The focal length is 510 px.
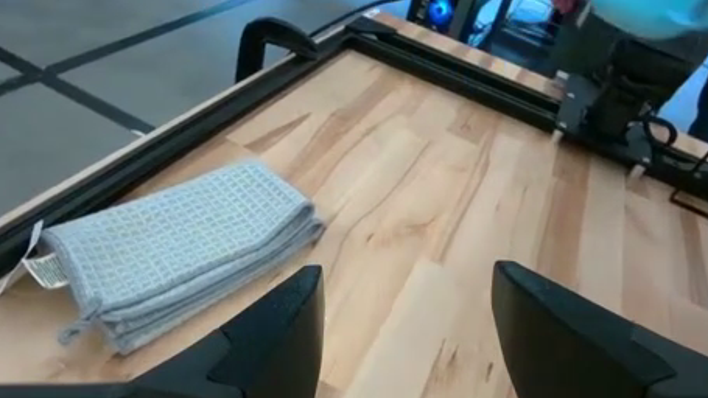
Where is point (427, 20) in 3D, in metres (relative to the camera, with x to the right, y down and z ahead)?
(0.363, -0.884, 2.491)

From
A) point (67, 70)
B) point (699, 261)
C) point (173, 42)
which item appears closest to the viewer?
point (699, 261)

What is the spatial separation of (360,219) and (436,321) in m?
0.11

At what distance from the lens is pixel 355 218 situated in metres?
0.45

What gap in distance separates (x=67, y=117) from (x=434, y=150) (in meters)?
1.68

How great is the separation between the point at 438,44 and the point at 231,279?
1.917ft

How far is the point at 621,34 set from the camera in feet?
1.87

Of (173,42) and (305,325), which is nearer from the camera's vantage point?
(305,325)

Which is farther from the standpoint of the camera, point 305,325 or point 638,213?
point 638,213

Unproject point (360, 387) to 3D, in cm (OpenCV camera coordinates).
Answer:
(0.4, 12.2, 32.4)

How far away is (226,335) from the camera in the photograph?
0.07 m

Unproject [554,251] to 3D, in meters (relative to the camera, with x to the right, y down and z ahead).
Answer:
(0.190, 0.049, 0.475)

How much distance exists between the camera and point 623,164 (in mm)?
637

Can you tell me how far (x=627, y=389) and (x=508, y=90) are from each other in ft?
2.26

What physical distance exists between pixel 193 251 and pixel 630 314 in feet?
1.20

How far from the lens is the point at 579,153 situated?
25.01 inches

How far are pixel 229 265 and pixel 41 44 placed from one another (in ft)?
7.42

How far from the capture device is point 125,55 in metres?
2.21

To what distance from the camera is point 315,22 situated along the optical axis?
2961 millimetres

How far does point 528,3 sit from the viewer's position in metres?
3.29

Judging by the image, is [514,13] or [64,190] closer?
[64,190]

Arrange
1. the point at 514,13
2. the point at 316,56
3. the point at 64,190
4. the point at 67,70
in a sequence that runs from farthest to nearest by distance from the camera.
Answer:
the point at 514,13, the point at 67,70, the point at 316,56, the point at 64,190

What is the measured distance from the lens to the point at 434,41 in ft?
2.63
